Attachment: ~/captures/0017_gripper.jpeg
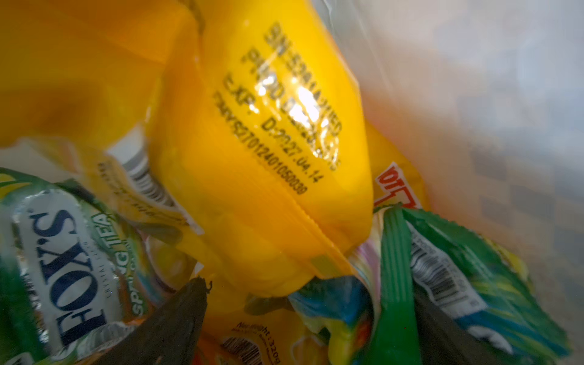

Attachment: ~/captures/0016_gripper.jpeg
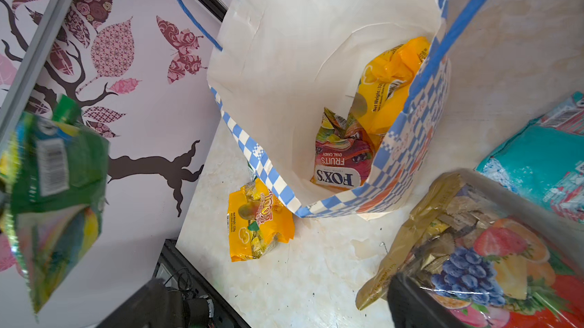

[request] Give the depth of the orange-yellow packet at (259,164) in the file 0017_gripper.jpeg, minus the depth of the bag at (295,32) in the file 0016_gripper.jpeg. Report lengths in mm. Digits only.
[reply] -329
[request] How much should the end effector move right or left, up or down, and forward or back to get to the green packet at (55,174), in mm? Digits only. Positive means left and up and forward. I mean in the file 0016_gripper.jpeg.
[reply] +162, +4, +79
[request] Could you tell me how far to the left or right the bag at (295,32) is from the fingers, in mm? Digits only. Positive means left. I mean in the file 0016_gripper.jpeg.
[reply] -26
